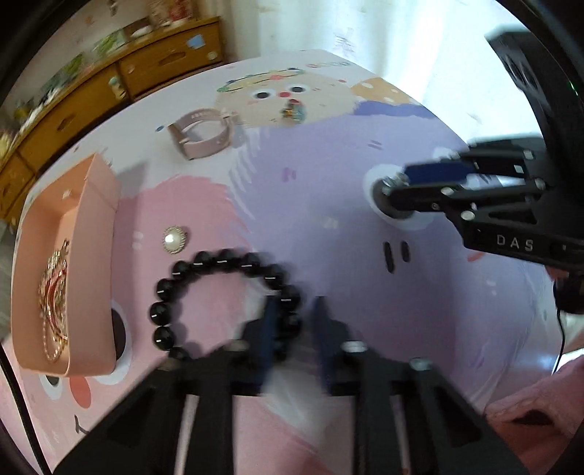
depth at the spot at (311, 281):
5.4 in
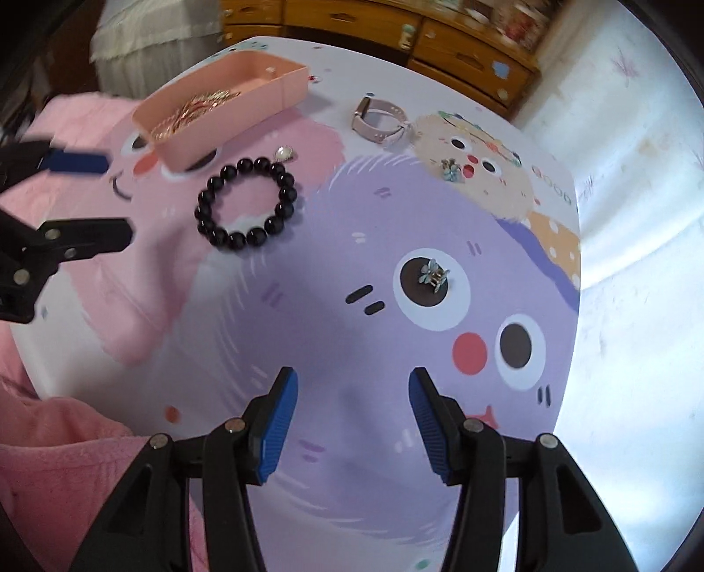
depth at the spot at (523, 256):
8.9 in
